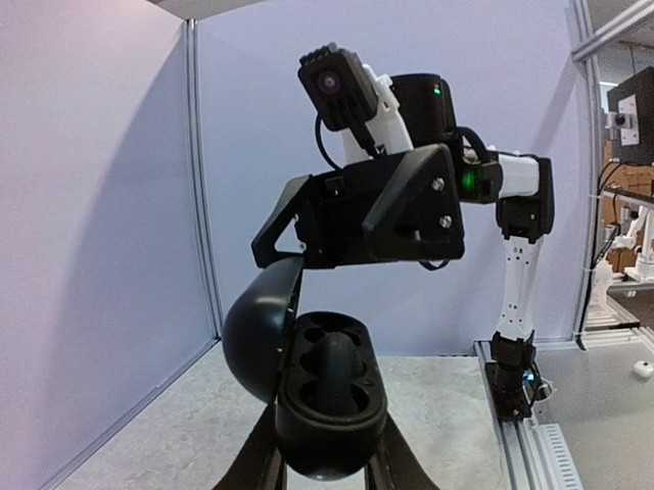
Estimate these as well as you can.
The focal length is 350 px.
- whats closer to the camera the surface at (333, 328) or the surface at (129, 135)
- The surface at (333, 328)
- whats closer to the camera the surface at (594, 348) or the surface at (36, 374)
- The surface at (36, 374)
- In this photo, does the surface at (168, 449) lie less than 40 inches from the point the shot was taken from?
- Yes
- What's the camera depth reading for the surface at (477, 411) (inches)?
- 22.4 inches
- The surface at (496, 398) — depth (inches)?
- 23.0 inches
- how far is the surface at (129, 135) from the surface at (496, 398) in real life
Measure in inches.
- 37.6 inches
